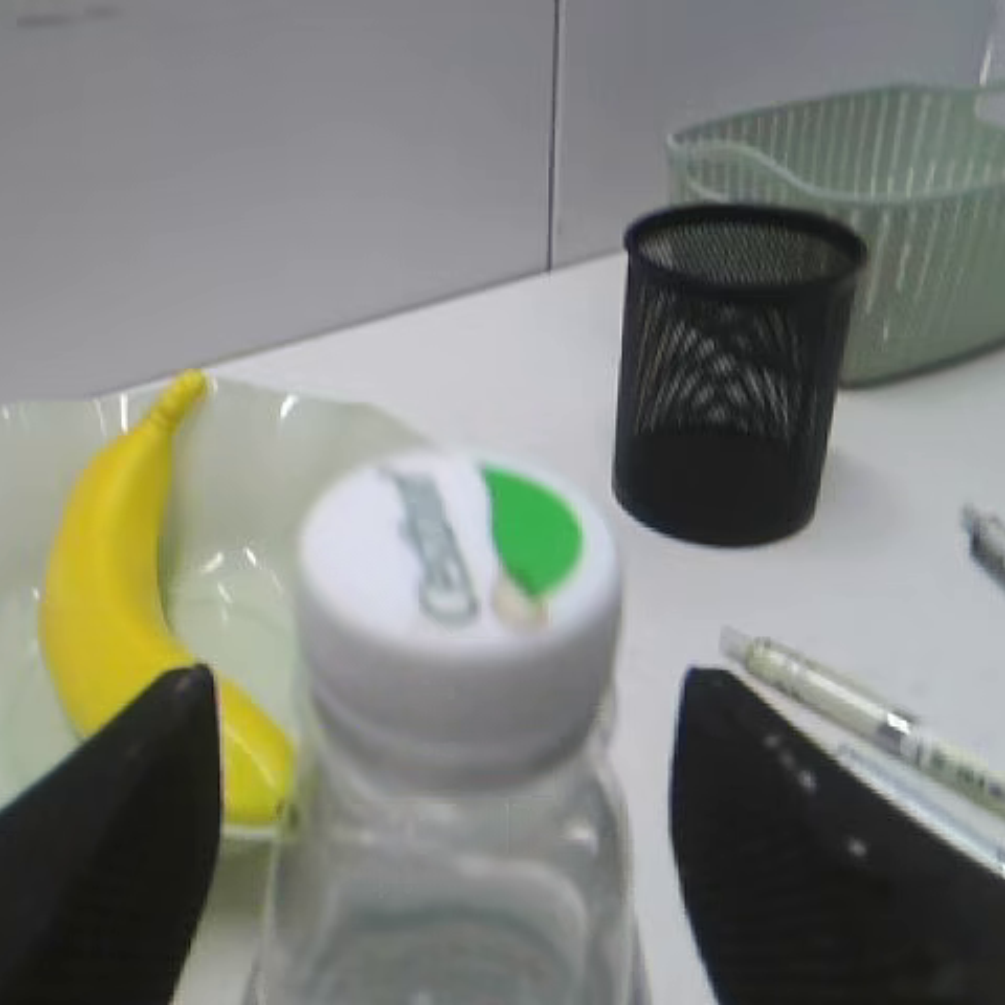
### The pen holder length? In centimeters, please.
13 cm.

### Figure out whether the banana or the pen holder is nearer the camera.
The banana.

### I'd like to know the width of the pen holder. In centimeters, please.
7 cm.

